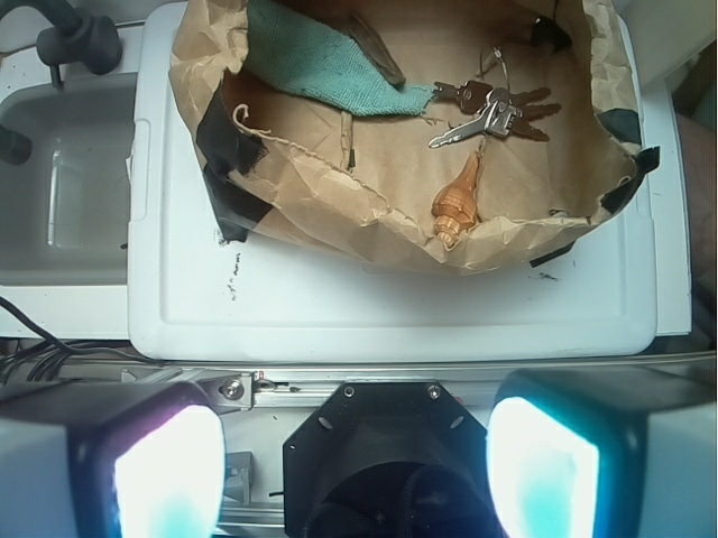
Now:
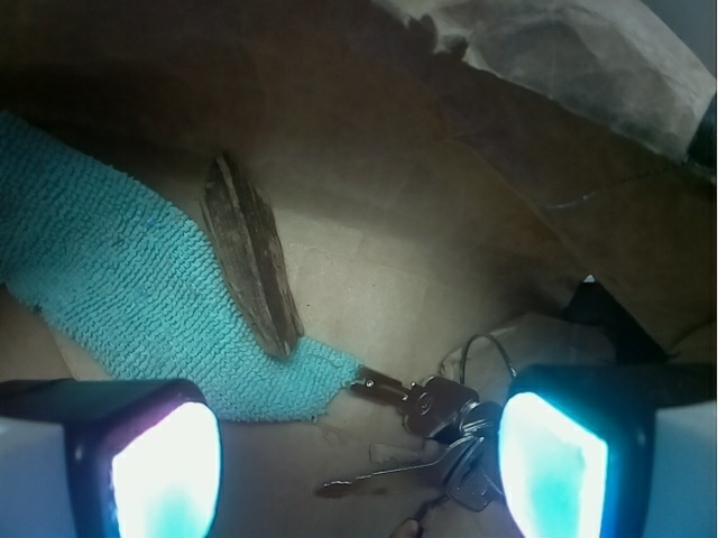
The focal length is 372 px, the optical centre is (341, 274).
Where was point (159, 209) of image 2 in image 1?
[338, 37]
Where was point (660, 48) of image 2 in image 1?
out of view
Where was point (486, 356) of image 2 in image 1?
[494, 71]
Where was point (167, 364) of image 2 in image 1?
[357, 96]
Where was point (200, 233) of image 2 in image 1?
[355, 44]
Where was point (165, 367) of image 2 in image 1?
[357, 97]
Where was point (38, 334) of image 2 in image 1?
[302, 105]
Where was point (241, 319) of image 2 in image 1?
[380, 74]
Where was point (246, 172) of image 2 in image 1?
[364, 17]
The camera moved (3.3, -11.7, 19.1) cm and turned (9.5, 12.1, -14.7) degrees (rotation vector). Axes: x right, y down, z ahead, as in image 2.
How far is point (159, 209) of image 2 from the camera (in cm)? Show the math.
In image 1: (338, 37)
Lens distortion: too large to triangulate
Estimated depth ≈ 11.0 cm
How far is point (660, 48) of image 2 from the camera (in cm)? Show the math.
In image 1: out of view, so can't triangulate
Estimated depth ≈ 4.8 cm
